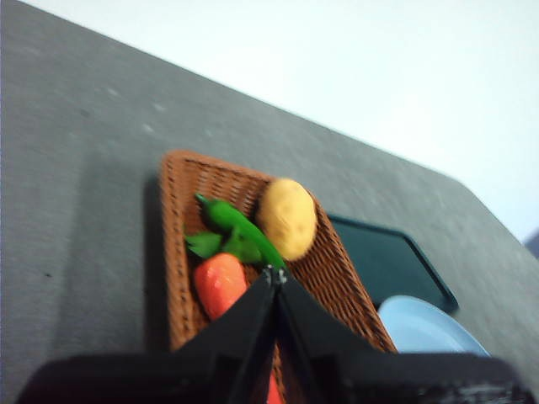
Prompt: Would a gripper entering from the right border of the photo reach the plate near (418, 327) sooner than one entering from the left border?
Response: yes

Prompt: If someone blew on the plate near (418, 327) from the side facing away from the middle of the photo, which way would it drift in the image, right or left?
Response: left

